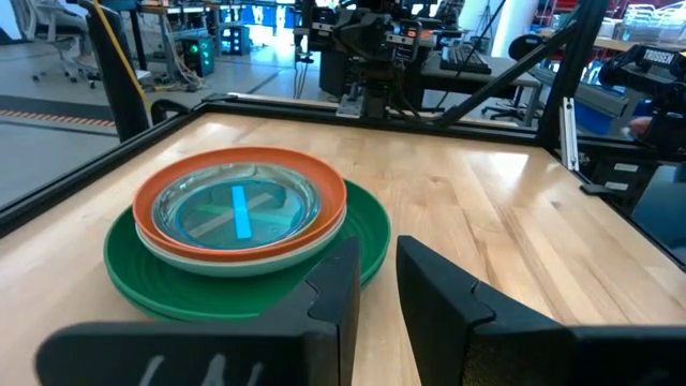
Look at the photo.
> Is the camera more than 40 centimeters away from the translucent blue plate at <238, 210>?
no
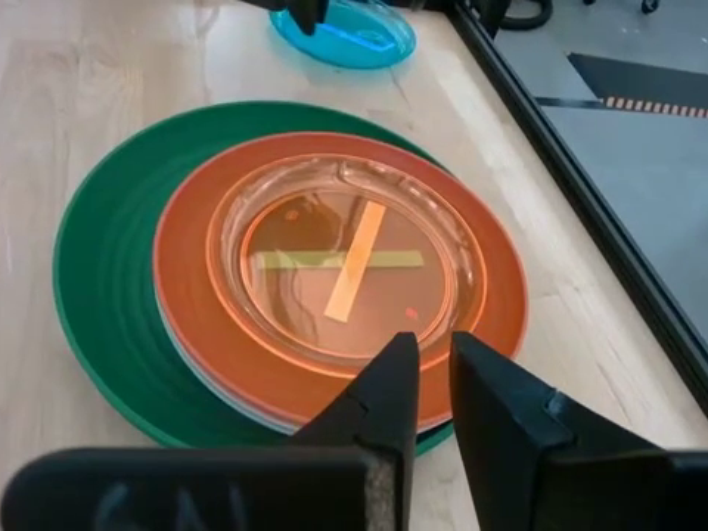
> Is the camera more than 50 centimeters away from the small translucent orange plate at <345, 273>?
no
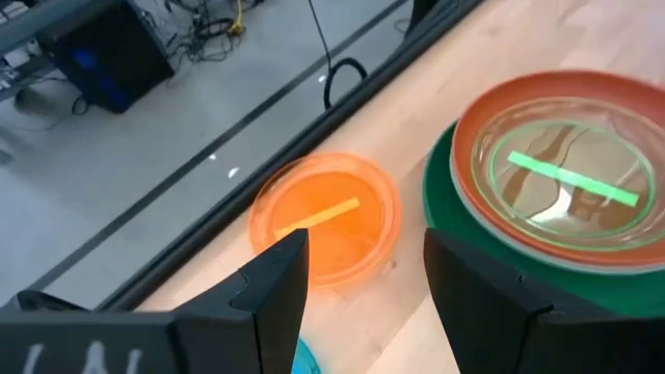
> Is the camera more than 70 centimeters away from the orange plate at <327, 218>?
no
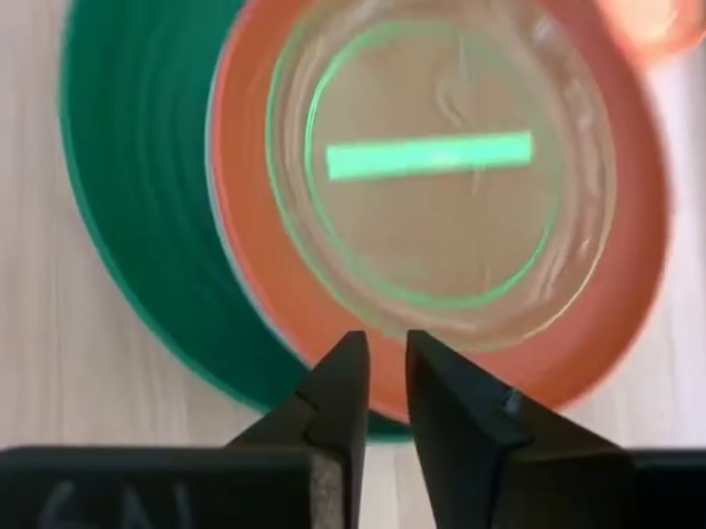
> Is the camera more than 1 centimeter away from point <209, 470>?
yes
